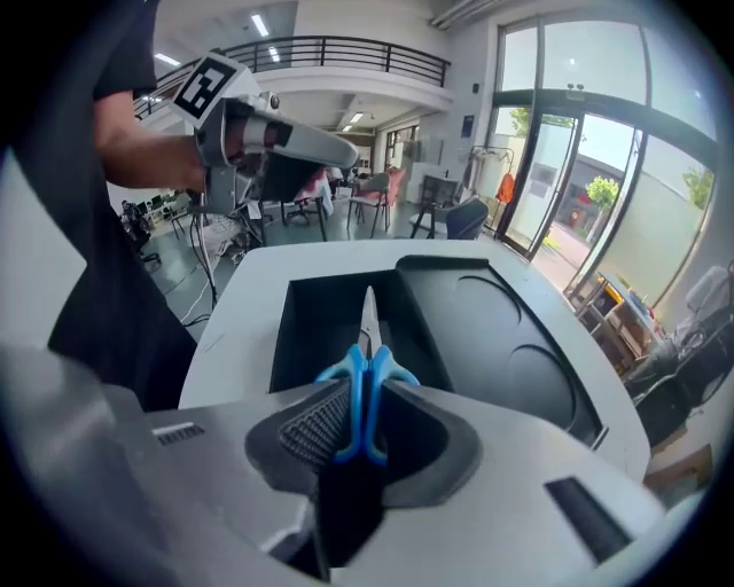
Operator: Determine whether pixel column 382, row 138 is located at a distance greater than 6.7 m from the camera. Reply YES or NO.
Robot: NO
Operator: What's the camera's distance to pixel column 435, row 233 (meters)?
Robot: 1.47 m
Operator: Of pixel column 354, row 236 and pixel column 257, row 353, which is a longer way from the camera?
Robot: Pixel column 354, row 236
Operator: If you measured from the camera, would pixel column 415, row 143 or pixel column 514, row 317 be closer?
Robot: Pixel column 514, row 317
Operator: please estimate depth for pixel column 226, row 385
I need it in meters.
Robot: 0.15 m
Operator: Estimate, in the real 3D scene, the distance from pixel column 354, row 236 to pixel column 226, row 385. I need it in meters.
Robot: 2.43 m
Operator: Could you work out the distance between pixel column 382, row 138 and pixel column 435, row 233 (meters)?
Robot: 4.75 m
